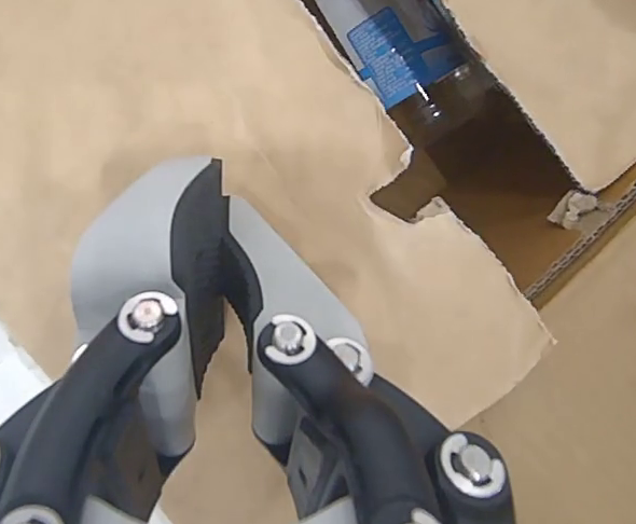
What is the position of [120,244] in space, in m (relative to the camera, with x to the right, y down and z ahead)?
(-0.040, -0.003, 0.100)

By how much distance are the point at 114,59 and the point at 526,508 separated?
184 mm

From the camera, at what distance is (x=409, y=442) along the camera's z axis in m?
0.080

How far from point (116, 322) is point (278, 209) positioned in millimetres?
69

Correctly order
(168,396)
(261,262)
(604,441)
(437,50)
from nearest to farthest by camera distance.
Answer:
(168,396) → (261,262) → (604,441) → (437,50)

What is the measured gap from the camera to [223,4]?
139mm

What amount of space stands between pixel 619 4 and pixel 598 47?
0.020 m

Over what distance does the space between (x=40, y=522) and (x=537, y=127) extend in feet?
0.628

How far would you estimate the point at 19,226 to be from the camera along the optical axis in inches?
5.44

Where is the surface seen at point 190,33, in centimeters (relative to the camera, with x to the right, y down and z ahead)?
(-3.6, -6.6, 13.9)

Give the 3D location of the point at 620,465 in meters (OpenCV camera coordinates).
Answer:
(0.094, 0.063, 0.181)

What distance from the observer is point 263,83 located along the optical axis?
0.144 m

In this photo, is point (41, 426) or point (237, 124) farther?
point (237, 124)

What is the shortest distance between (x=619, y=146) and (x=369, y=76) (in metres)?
0.126

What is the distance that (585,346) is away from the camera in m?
0.186

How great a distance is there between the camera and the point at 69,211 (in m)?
0.140

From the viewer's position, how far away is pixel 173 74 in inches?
5.50

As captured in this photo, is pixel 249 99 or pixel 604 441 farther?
pixel 604 441

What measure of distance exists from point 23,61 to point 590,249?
19.4cm

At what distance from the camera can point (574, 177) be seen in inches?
7.80

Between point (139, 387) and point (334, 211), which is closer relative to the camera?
point (139, 387)

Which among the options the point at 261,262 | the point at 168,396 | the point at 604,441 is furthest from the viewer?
the point at 604,441

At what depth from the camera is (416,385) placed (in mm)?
150
